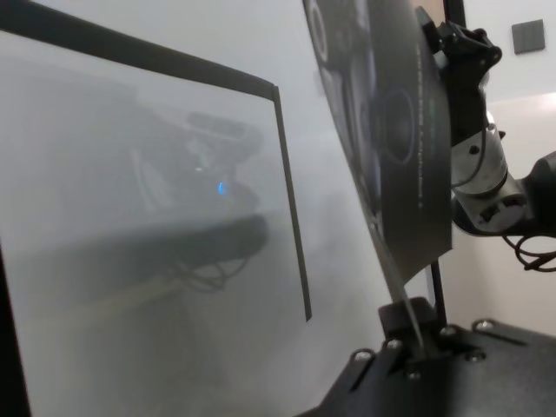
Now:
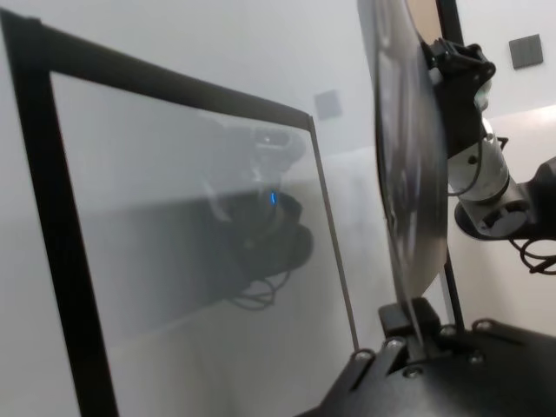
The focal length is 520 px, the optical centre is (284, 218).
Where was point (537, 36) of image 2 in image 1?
[540, 21]
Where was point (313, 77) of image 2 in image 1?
[283, 48]
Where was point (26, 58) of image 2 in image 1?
out of view
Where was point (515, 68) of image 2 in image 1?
[516, 53]
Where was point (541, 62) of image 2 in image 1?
[543, 48]
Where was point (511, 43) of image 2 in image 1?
[513, 27]
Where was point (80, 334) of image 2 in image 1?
out of view
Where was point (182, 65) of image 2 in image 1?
[120, 23]
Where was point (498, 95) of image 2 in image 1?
[497, 79]
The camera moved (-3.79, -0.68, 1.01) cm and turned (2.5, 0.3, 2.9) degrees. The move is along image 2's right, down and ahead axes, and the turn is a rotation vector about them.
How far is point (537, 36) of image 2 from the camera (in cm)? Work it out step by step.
Match in image 1: (540, 21)
Lens distortion: small
Without the rotation = (540, 21) rotated by (-2.5, -0.3, -2.9) degrees = (523, 35)
Disparity in x = 523 - 537 = -14 px
Pixels from centre = 523 - 284 = 239 px
Depth = (focal length * move right - pixels from centre * move ahead) / disparity = (520 * (-3.79) - 239 * 1.01) / (-14) = (-1970.8 - 241.39) / (-14) = -2212.19 / (-14) = 158.0 cm
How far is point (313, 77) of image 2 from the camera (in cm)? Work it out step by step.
Match in image 1: (283, 48)
Lens distortion: small
Without the rotation = (283, 48) rotated by (-2.5, -0.3, -2.9) degrees = (272, 73)
Disparity in x = 272 - 313 = -41 px
Pixels from centre = 272 - 284 = -12 px
Depth = (focal length * move right - pixels from centre * move ahead) / disparity = (520 * (-3.79) - (-12) * 1.01) / (-41) = (-1970.8 - (-12.12)) / (-41) = -1958.68 / (-41) = 47.8 cm
